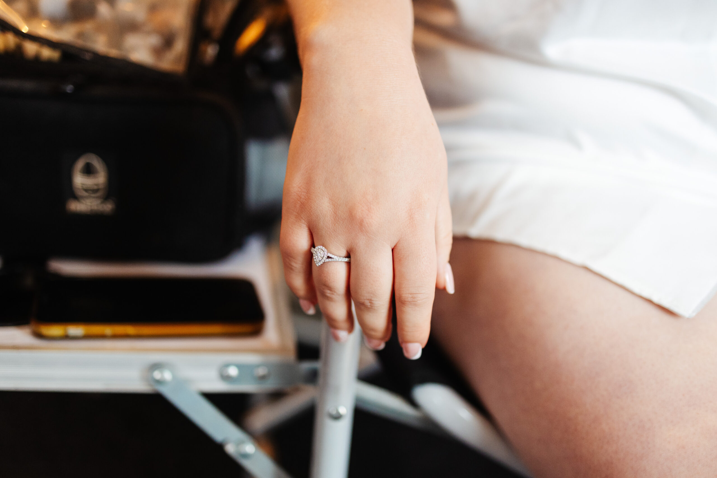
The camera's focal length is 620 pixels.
1. The metal bracket near <270, 374>: how wide?
(A) 35 mm (B) 17 mm
(B) 17 mm
2. So how long's the smartphone?
(A) 69 mm (B) 143 mm
(B) 143 mm
